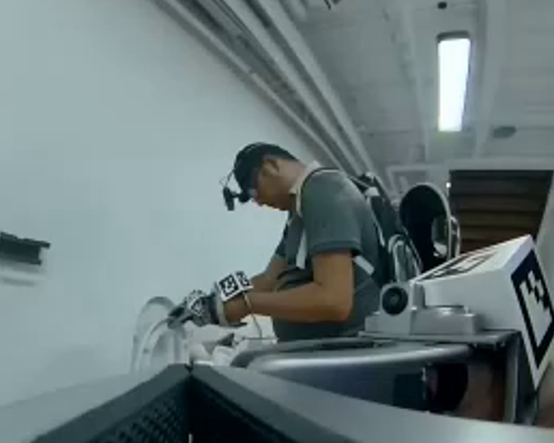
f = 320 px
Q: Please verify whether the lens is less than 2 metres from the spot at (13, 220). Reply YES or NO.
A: YES
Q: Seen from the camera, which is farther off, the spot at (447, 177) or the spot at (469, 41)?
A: The spot at (447, 177)
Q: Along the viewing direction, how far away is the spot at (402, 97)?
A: Approximately 2.85 metres
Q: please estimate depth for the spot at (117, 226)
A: Approximately 1.33 metres
